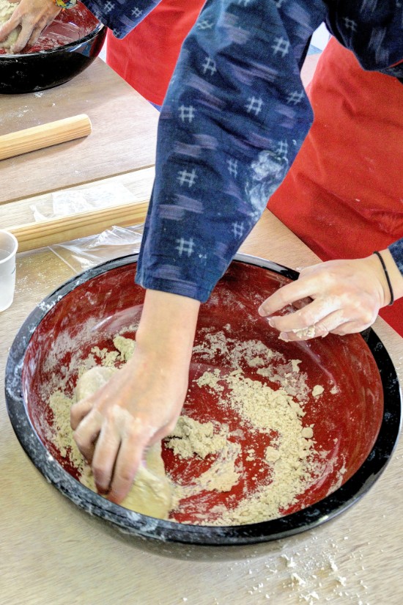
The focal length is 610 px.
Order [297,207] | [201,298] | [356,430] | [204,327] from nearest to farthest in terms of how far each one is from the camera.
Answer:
1. [201,298]
2. [356,430]
3. [204,327]
4. [297,207]

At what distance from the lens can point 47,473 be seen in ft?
2.03

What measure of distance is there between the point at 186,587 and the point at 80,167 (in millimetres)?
869

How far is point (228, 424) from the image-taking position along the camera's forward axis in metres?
0.88

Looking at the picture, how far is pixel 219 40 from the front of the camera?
2.32ft

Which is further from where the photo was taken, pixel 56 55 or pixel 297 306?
pixel 56 55

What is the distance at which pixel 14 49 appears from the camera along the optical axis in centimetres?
143

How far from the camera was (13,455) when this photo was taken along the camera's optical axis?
0.78 metres

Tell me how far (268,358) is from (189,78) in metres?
0.45

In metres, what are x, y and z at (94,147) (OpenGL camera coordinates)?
(-0.23, 0.33, -1.32)

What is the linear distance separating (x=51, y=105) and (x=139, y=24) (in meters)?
0.48

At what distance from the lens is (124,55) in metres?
1.84

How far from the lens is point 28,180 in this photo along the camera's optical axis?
1222 millimetres

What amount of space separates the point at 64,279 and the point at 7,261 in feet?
0.43

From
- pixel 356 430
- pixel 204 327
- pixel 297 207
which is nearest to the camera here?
pixel 356 430

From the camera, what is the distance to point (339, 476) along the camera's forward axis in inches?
30.0

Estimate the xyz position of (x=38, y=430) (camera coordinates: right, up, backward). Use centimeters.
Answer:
(-19, -15, -72)

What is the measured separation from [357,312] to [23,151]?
2.60ft

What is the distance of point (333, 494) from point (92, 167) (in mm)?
873

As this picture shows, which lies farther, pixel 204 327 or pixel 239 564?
pixel 204 327

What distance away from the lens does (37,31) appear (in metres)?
1.44

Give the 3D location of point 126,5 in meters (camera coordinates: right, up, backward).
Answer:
(-0.14, 0.57, -1.17)

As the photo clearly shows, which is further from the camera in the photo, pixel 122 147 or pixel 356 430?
pixel 122 147
